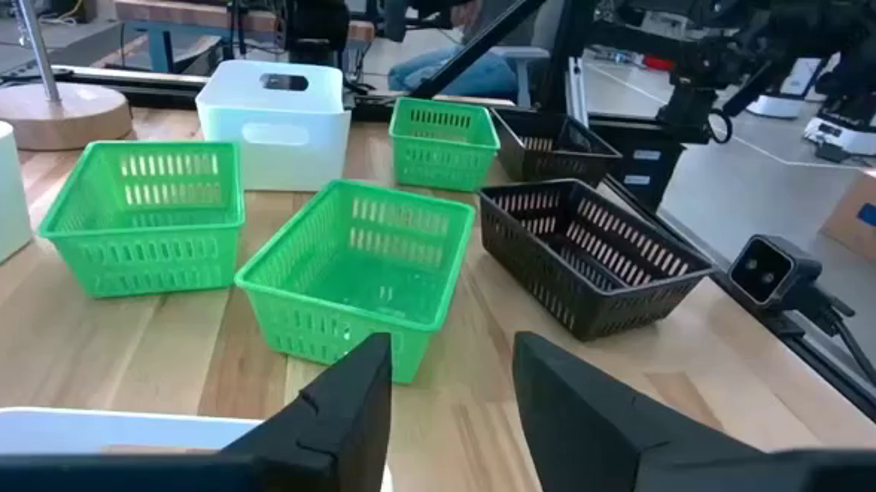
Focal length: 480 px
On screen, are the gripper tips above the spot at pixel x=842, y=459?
Yes.
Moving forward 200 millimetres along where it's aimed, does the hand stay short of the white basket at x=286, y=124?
yes
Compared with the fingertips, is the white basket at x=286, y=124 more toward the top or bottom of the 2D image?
The white basket at x=286, y=124 is nearer the top of the 2D image than the fingertips.
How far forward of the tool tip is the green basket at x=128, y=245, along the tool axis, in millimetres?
The fingertips would come level with the green basket at x=128, y=245 after a forward move of 182 millimetres.
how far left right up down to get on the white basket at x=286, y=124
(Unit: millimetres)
To aim the arm at the white basket at x=286, y=124, jog it 127 millimetres to the left and 33 millimetres up.
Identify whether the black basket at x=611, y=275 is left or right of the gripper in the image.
To reach the black basket at x=611, y=275, the hand has to go right.
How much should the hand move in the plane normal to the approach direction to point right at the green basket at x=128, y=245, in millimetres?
In the gripper's own frame, pointing the fingers straight at the green basket at x=128, y=245 calls for a shift of 185 millimetres to the left and 28 millimetres down.
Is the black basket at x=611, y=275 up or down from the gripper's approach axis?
To aim directly at the black basket at x=611, y=275, the end effector must shift, in its own frame, down.
